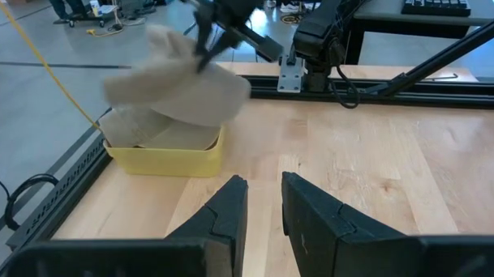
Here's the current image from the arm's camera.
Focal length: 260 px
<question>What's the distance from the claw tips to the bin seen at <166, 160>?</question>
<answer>approx. 12.9 inches</answer>
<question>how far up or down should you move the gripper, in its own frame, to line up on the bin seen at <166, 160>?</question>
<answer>down: 4.9 inches</answer>
